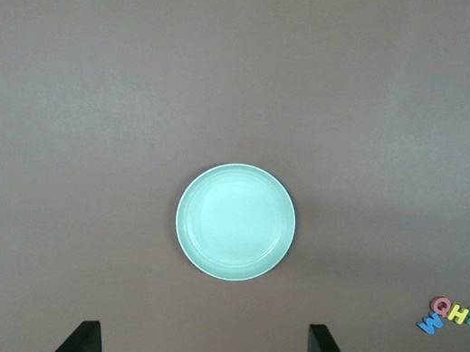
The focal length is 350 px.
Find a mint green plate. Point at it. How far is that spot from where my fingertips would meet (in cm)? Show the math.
Where the fingertips would meet: pixel (205, 341), depth ≈ 16.4 cm
Mint green plate: pixel (235, 222), depth ≈ 61.0 cm
Forward = object depth - fingertip depth = 61.0 - 16.4 = 44.6 cm
Right of the fingertips ≈ 2.5 cm
Down from the fingertips ≈ -4.0 cm
Distance = √(forward² + right² + down²) = √(44.6² + 2.5² + (-4.0)²) = 44.8 cm
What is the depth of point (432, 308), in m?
0.644
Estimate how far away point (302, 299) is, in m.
0.639
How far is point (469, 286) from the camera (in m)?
0.643
